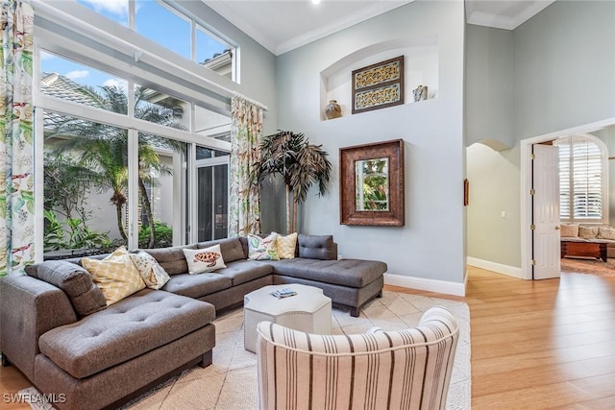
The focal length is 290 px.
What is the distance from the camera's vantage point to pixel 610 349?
97.7 inches

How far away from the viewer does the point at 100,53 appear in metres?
3.13

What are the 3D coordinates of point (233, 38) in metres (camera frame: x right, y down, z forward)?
(-1.23, -2.78, 4.77)

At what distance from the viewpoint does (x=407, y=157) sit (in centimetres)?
432

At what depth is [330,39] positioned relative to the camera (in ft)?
16.4

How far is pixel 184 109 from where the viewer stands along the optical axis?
423 centimetres

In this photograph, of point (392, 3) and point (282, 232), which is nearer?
point (392, 3)

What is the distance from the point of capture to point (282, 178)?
5535 millimetres

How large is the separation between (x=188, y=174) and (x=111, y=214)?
1.21m

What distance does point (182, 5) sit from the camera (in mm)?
3975

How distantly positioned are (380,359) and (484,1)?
5586mm

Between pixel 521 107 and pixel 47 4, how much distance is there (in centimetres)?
635

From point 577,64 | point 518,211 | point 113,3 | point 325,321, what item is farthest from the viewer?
point 518,211

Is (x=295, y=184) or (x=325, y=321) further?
(x=295, y=184)

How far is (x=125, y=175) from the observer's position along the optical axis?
3.47 m

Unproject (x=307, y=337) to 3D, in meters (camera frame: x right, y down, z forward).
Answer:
(0.00, 0.37, 0.79)

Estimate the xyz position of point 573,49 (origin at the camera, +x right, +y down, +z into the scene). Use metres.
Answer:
(3.74, -2.19, 4.01)

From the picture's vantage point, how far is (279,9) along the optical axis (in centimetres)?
448

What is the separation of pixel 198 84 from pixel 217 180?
1515 mm

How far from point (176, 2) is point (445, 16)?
3.74 meters

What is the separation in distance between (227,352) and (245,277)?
106 cm

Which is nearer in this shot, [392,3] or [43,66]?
[43,66]

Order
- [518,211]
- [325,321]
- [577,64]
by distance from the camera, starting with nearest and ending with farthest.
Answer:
[325,321] → [577,64] → [518,211]
